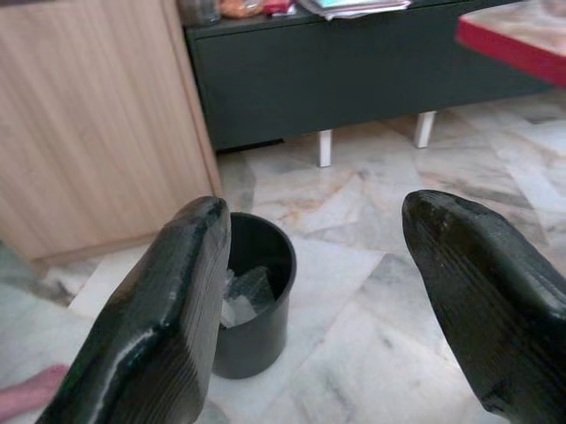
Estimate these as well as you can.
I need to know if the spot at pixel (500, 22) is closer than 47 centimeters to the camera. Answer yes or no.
Yes

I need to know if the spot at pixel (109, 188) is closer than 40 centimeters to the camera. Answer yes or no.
No

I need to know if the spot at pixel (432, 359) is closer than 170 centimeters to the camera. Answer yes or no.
Yes

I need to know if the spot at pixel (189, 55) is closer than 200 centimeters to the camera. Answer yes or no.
Yes

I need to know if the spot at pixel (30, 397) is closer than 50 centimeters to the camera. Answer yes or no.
No

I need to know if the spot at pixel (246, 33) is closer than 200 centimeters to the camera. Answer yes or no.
Yes

